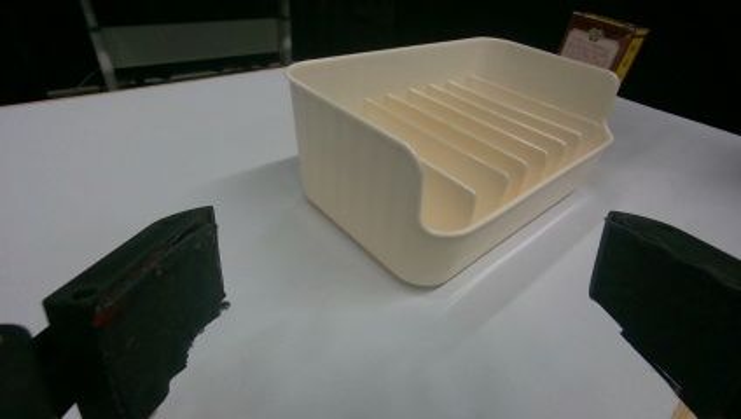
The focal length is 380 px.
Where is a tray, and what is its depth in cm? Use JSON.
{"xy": [423, 178], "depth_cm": 16.8}
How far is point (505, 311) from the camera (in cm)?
21.8
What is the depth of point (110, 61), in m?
1.44
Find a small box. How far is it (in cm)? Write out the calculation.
Pixel: (603, 41)
Edges: (569, 26), (635, 55)
Size in pixels = sqrt((635 - 569)^2 + (55 - 26)^2) = 72 px
Real size ≈ 6.3 cm
Distance = focal length * real size / size in pixels = 380 * 6.3 / 72 = 33.2 cm
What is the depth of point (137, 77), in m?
1.59
